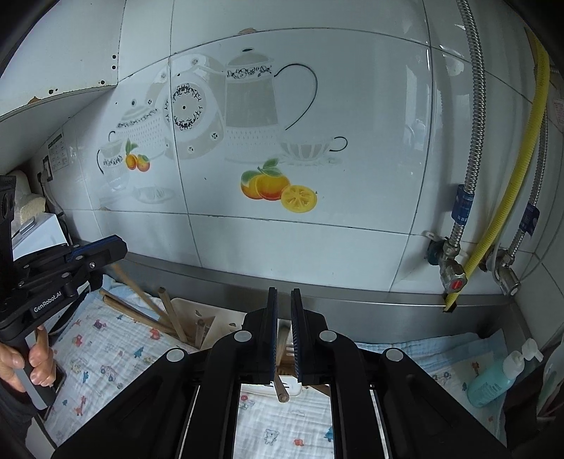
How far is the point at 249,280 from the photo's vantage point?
35.4 centimetres

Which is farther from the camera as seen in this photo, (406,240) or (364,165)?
(406,240)

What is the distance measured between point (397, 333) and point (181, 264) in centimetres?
42.6

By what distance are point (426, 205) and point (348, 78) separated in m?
0.18

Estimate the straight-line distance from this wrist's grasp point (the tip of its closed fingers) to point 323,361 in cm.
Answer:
6.2

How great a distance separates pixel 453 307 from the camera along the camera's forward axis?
10.82 inches

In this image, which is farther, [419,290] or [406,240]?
[419,290]

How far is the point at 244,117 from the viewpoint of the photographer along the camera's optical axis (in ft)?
0.74

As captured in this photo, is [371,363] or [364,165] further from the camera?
[364,165]

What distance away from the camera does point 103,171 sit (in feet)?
1.03

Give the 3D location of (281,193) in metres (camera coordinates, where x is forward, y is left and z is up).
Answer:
(0.271, 0.000, 0.059)

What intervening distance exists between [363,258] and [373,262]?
17 mm

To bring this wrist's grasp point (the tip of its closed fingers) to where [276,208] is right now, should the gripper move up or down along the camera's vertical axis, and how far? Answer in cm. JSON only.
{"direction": "up", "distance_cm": 7.9}

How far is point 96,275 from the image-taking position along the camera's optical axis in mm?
496

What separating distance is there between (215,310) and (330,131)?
10.36 inches

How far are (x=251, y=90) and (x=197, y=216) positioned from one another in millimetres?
202

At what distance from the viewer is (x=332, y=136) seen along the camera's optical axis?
219mm

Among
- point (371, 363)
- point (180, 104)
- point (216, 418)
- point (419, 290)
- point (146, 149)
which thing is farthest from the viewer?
point (419, 290)

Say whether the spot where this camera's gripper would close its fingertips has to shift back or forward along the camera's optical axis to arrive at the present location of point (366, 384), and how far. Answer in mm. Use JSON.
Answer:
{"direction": "back", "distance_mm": 78}

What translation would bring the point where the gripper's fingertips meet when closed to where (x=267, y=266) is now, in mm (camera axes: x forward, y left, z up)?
(213, 23, -5)

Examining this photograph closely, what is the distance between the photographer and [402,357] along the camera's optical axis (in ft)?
0.20

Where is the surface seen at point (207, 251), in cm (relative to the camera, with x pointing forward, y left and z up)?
(35.6, 12.6, -2.0)

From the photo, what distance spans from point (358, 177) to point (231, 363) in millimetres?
236

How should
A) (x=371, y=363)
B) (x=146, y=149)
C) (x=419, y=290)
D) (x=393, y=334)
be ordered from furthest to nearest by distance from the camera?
(x=393, y=334), (x=419, y=290), (x=146, y=149), (x=371, y=363)

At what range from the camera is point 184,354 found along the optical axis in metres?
0.06

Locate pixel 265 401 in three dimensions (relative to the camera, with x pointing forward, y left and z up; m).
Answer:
(0.270, 0.024, -0.251)

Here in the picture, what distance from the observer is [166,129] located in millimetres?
250
